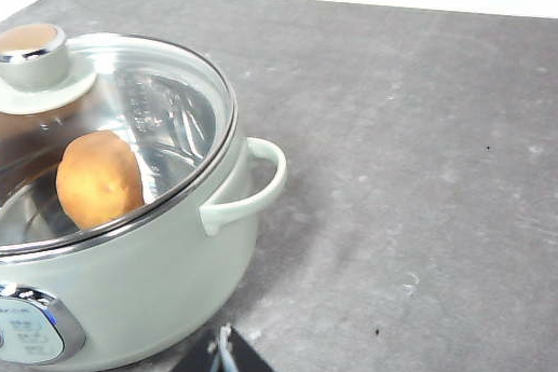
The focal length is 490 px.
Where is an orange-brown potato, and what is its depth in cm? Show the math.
Pixel: (98, 175)
Edges: (57, 191), (136, 165)
Size in the image = sqrt((136 - 57)^2 + (191 - 165)^2) = 83 px
Real size: about 6.0 cm
Depth = focal length * real size / size in the image = 490 * 6.0 / 83 = 35.4 cm
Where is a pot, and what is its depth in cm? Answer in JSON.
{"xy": [33, 290], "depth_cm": 26.5}
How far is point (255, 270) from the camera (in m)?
0.40
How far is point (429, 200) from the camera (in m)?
0.43
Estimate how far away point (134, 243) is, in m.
0.26
